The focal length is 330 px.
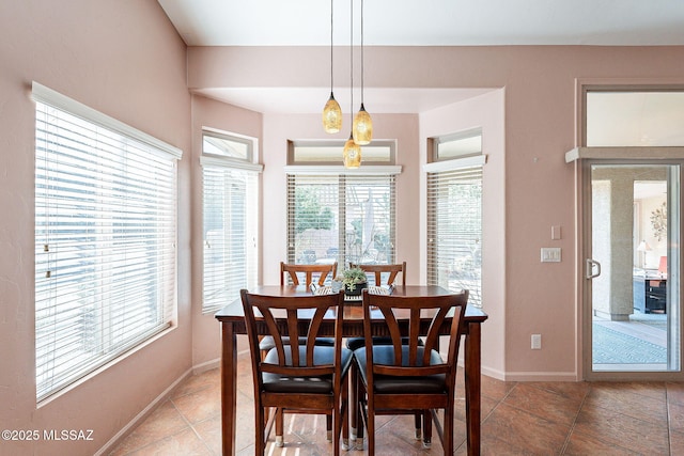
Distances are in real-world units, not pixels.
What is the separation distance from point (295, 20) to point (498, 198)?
90.7 inches

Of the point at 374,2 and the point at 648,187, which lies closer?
the point at 374,2

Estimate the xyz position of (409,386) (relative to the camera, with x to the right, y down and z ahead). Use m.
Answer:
(0.35, 0.81, 1.70)

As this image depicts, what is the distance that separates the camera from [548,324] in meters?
2.94

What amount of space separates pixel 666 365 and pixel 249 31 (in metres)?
4.66

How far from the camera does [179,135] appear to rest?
113 inches

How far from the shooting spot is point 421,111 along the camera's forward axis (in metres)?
3.50

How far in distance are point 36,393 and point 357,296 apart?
169 cm

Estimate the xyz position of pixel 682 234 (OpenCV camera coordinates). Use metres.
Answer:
(2.98, 0.06, 2.90)

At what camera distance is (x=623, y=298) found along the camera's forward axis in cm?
295

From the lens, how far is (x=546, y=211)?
293 cm

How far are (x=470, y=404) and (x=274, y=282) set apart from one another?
89.5 inches

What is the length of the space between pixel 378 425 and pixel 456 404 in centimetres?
68

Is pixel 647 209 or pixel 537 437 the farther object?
pixel 647 209

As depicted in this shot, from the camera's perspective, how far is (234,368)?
1.85 metres

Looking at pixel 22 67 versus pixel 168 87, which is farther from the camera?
pixel 168 87

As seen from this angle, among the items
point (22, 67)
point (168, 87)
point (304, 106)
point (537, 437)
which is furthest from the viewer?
point (304, 106)

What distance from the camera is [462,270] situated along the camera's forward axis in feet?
10.9

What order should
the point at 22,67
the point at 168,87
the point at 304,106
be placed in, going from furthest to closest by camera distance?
the point at 304,106 → the point at 168,87 → the point at 22,67

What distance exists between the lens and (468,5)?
2512 mm

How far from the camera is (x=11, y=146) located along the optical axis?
1383mm

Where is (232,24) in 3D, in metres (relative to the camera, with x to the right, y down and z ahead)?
(-0.90, -1.67, 2.72)

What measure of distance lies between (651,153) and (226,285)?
395cm
